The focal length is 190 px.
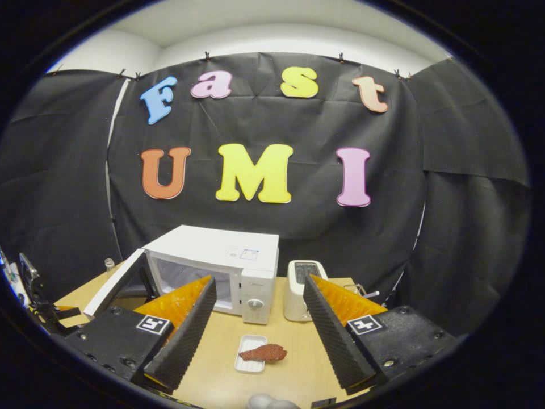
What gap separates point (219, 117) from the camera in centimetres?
80.6

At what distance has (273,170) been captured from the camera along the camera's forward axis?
851mm

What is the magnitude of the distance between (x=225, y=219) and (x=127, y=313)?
0.839 meters

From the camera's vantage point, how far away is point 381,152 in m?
0.772

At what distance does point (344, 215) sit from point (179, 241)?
0.729 metres

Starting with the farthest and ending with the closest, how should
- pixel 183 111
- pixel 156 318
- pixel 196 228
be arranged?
pixel 183 111 > pixel 196 228 > pixel 156 318

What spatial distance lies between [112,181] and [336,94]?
1.525 metres

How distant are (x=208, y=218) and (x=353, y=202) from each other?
0.728 m

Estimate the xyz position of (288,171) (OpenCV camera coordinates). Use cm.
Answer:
(7.6, -17.8, 84.7)

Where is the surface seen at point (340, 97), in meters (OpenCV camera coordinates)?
(0.382, -0.642, 0.767)

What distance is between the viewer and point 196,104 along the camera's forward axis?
0.788 meters

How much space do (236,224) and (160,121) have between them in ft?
2.653

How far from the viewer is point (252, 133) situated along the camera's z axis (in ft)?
2.737

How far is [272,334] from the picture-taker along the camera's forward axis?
1.407 ft

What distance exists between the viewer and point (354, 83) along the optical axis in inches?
29.15

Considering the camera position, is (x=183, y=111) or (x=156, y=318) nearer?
(x=156, y=318)

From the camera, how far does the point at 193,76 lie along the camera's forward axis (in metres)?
0.758

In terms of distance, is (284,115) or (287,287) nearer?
(287,287)

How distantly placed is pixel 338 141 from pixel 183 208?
0.878 m

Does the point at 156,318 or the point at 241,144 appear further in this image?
the point at 241,144

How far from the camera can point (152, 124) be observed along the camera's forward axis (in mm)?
805

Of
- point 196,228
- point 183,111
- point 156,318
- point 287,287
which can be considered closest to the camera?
point 156,318

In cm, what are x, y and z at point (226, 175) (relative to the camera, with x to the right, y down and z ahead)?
(-22.1, -16.3, 85.9)
